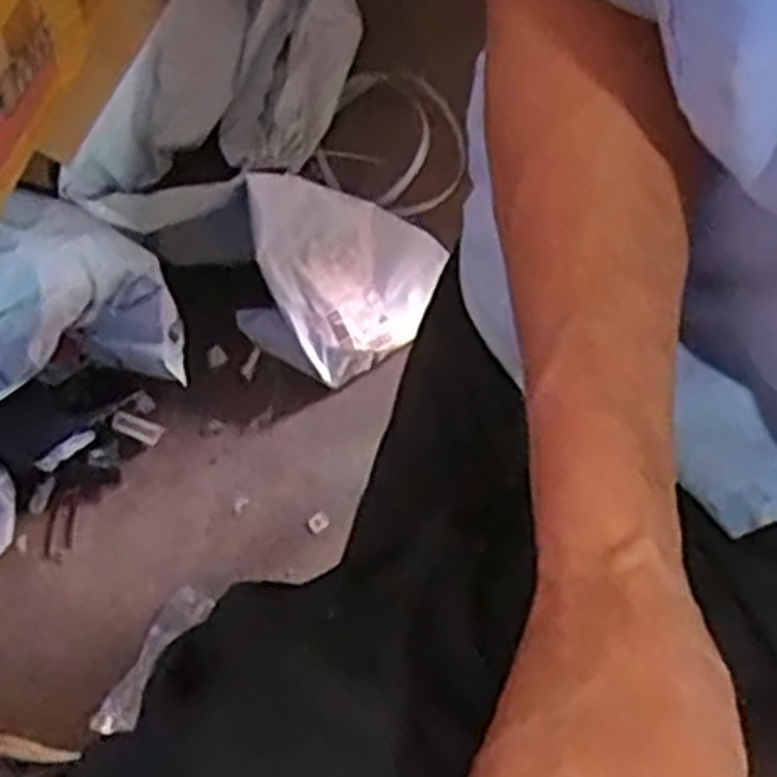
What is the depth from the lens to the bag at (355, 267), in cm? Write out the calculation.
Opposite edges: (246, 177), (447, 262)
Real size across the line of sight ~ 21.8 cm
Apparent size = sqrt((447 - 246)**2 + (262 - 177)**2) = 218 px
Focal length ~ 1020 px
Distance = focal length * real size / apparent size = 1020 * 21.8 / 218 = 102.0 cm
